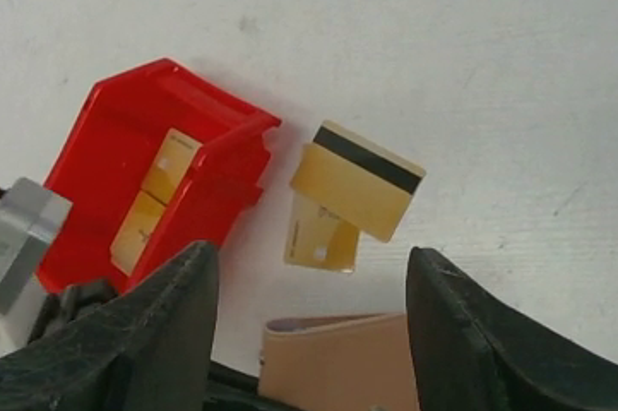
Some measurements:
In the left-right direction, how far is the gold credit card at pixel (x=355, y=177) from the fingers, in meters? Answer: 0.024 meters right
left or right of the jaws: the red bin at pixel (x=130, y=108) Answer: left
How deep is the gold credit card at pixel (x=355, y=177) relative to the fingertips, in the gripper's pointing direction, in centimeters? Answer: 20.9 centimeters
